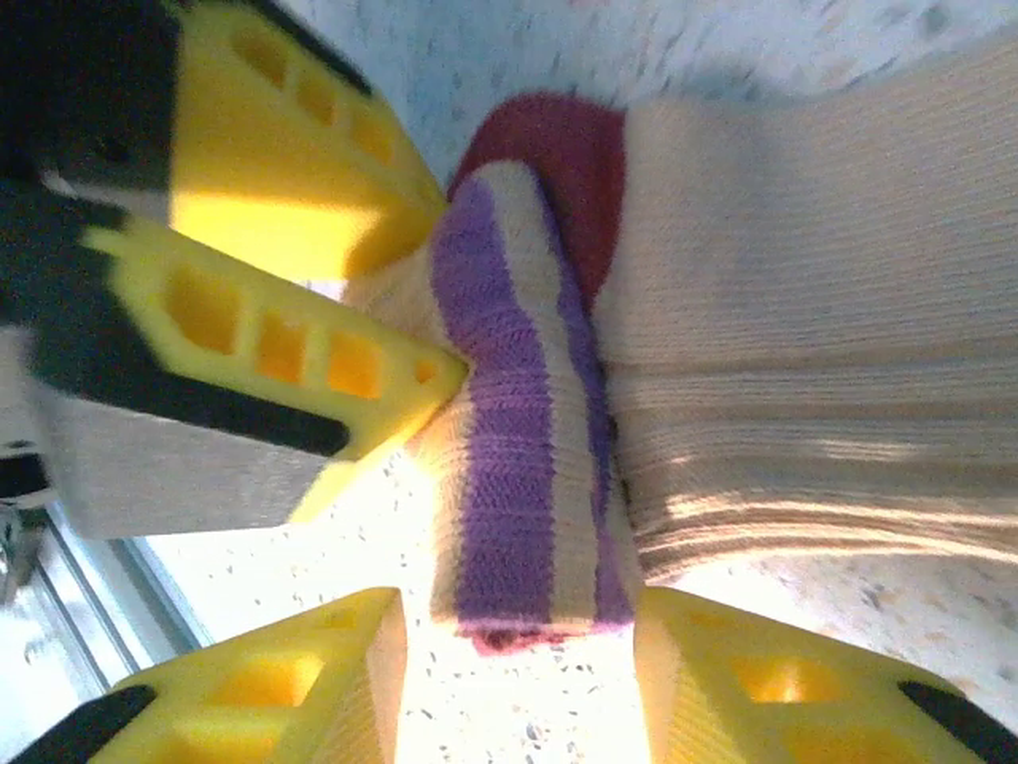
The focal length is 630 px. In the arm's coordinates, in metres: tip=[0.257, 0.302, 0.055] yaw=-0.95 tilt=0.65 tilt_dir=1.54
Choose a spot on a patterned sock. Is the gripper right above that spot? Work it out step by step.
Patterned sock: pixel (797, 274)
Going straight down, the gripper lands at: (520, 619)
Gap right in the picture ≈ 0.031 m
Gap up in the picture ≈ 0.053 m
Picture right, in the arm's axes = (cos(yaw), sin(yaw)) = (cos(-0.95), sin(-0.95)) = (0.582, -0.813)
Picture up, in the arm's axes = (-sin(yaw), cos(yaw)) = (0.813, 0.582)
Move = gap right · picture right + gap up · picture up = 0.031 · (0.582, -0.813) + 0.053 · (0.813, 0.582) = (0.061, 0.006) m
New position = tip + move = (0.257, 0.302) + (0.061, 0.006) = (0.318, 0.308) m
Distance to move = √(0.061² + 0.006²) = 0.061 m
Lined up (within 0.02 m)? 0.061 ≥ 0.02, so no
